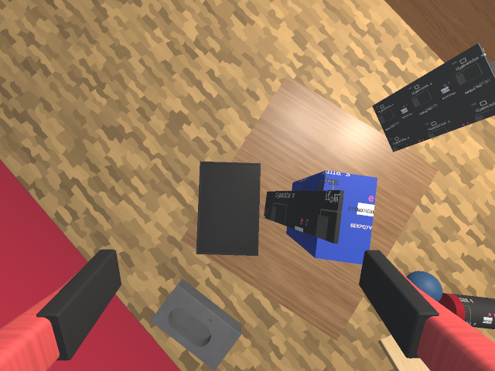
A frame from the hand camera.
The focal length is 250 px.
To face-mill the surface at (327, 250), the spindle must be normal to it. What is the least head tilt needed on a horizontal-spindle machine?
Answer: 90 deg
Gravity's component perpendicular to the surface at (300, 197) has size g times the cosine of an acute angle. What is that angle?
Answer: 78 deg
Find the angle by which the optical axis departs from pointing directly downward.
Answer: 3 deg
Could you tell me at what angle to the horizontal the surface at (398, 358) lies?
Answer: 37 deg
